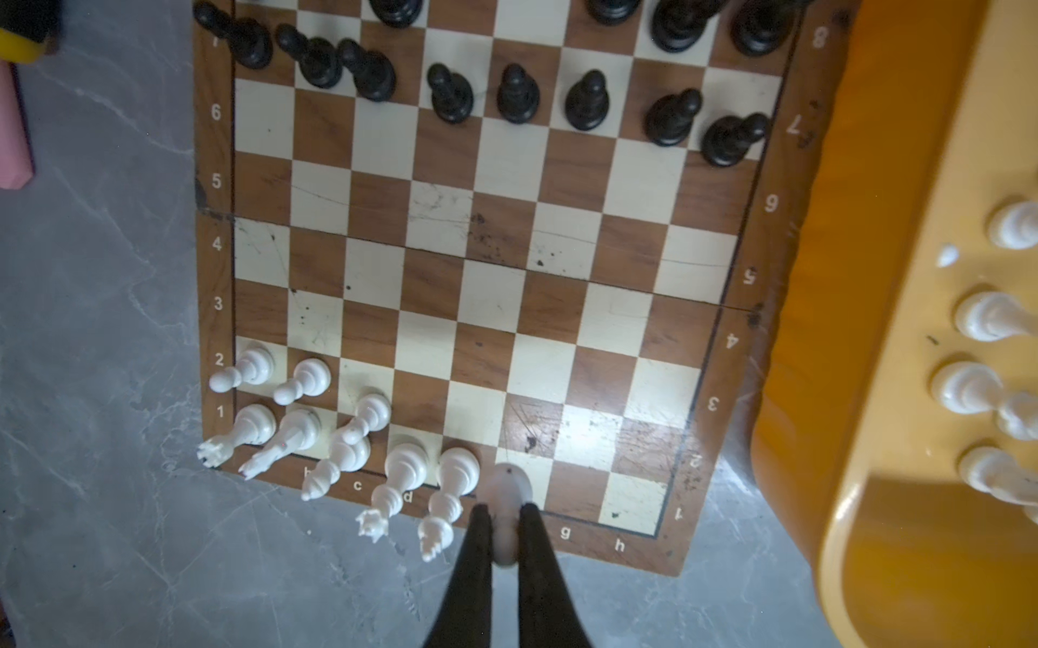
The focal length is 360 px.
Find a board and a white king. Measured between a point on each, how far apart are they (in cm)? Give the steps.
Board: pixel (506, 235), depth ≈ 14.6 cm
White king: pixel (449, 493), depth ≈ 14.8 cm
Gap in the image plane ≈ 10.0 cm
Depth gap = 14.8 - 14.6 = 0.2 cm
Straight-line distance = √(gap in the image plane² + depth gap²) = √(10.0² + 0.2²) = 10.0 cm
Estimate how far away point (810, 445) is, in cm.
11.6
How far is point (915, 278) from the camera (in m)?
0.09
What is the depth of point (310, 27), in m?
0.14
